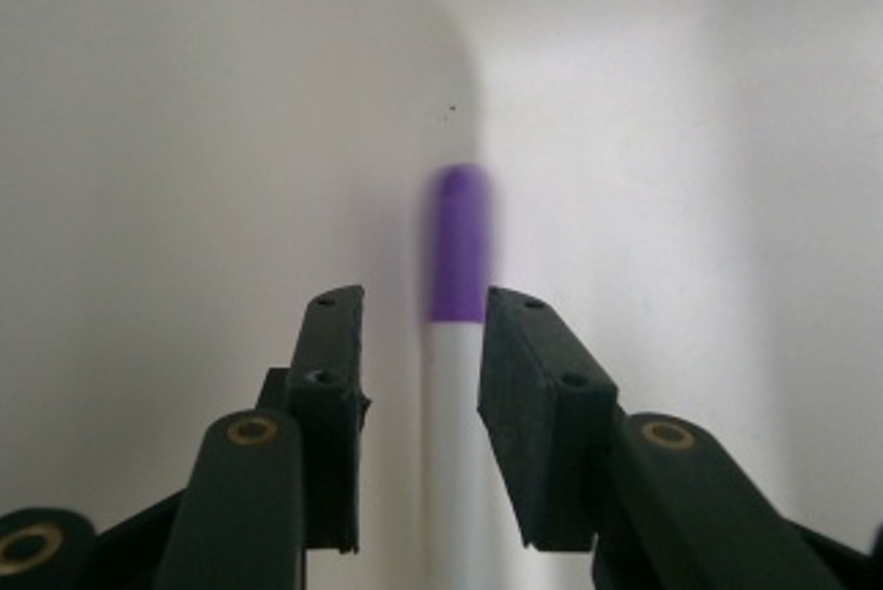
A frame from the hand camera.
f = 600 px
Question: I'm curious how long the purple cap at pixel (459, 193) is. [inches]
Answer: 1.9

Question: the purple cap at pixel (459, 193), width
[inches]
Answer: 0.6

Question: Estimate depth: the marker. [inches]
Answer: 6.5

